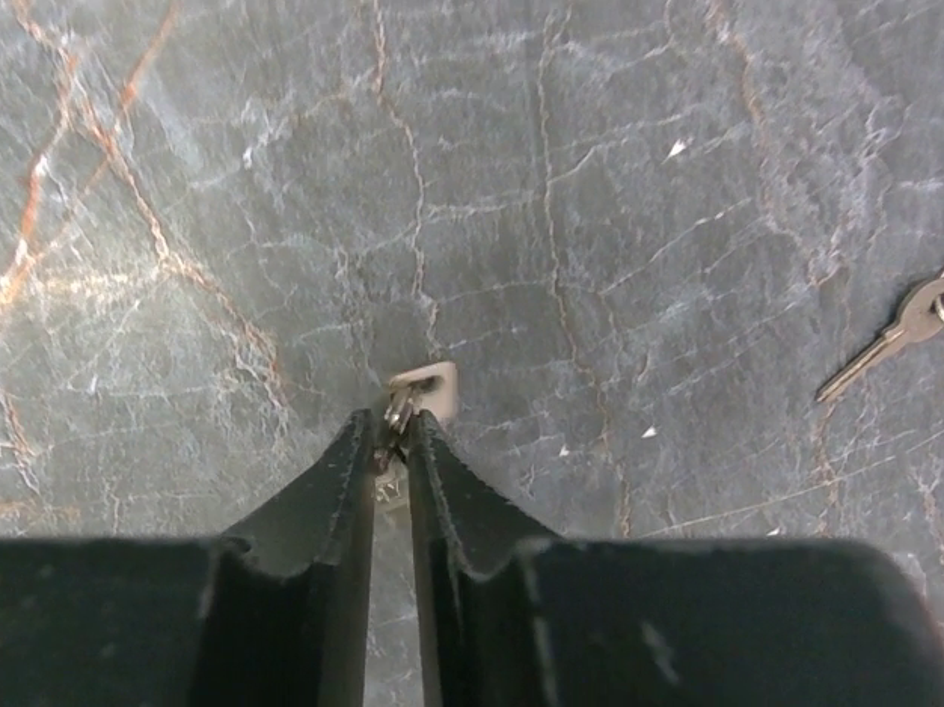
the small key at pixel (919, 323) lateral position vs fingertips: 14cm to the right.
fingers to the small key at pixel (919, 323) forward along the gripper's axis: 3cm.
